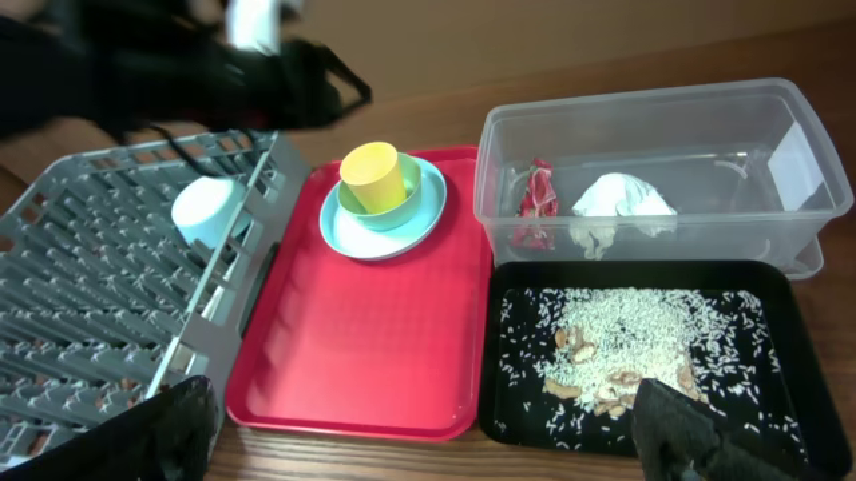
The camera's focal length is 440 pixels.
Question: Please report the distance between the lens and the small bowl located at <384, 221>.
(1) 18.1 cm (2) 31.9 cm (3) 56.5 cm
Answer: 3

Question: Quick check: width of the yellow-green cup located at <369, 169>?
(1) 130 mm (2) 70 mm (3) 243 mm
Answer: 2

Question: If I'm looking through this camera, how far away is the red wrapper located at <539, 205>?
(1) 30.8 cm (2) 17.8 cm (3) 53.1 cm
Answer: 3

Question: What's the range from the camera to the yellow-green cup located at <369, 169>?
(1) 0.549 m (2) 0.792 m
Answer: 1

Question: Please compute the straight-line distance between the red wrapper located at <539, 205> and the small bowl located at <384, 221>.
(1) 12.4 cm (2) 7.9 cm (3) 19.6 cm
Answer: 3

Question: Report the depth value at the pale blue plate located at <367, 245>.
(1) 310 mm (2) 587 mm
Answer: 2

